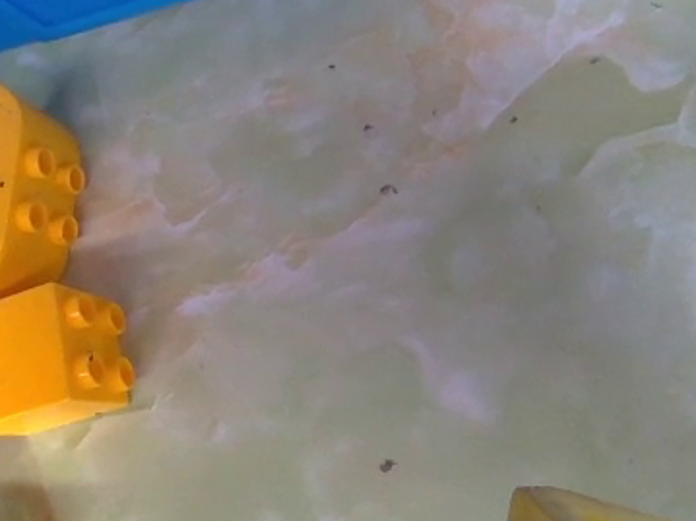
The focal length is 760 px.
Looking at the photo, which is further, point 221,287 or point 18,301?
point 221,287

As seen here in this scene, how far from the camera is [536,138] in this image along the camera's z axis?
0.20 meters

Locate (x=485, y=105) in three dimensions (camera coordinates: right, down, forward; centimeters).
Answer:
(3.6, -4.2, 20.6)

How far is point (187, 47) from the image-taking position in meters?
0.23

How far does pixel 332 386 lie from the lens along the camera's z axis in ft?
0.66

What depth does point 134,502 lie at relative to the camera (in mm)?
205

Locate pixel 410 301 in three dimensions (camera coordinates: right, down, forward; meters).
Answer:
(0.015, 0.010, 0.200)

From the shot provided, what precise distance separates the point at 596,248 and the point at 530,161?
28 millimetres

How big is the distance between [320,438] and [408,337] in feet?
0.11

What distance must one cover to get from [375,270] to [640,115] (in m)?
0.08

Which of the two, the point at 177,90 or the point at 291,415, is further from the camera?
the point at 177,90

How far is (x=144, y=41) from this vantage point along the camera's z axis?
0.772 feet

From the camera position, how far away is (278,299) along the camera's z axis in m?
0.21

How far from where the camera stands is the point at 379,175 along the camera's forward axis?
0.685 feet

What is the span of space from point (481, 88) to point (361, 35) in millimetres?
39

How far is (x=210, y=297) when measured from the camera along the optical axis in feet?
0.70

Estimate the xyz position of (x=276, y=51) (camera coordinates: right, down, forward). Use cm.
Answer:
(-2.2, -6.3, 22.4)

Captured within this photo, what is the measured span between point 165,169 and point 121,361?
59 mm

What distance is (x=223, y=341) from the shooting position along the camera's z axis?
20.9 cm
